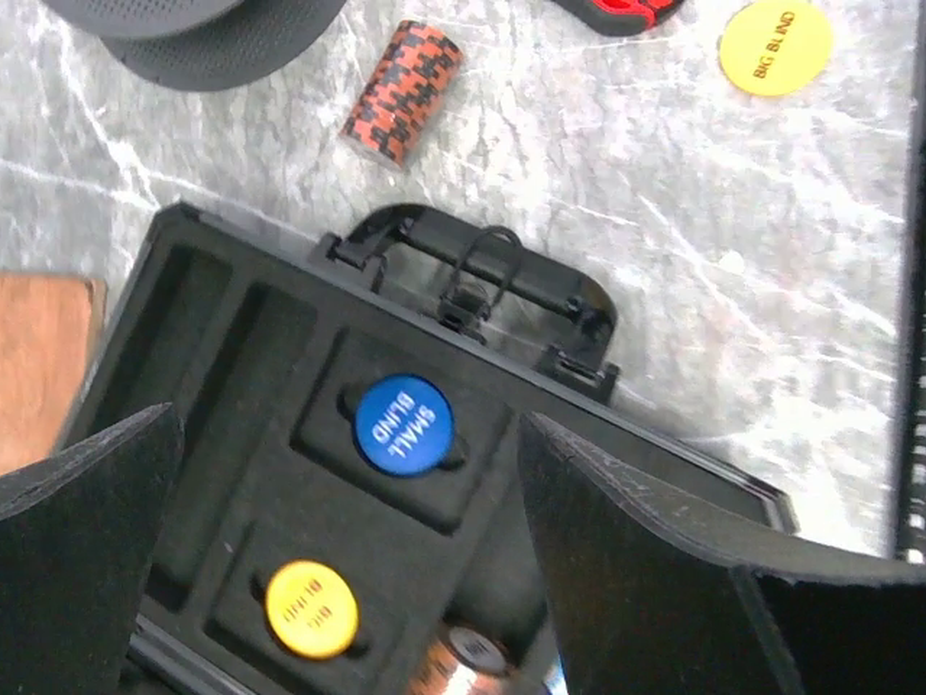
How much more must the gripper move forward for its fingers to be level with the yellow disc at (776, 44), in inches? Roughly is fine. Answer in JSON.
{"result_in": 9}

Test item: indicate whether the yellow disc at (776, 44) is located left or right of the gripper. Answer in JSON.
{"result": "right"}

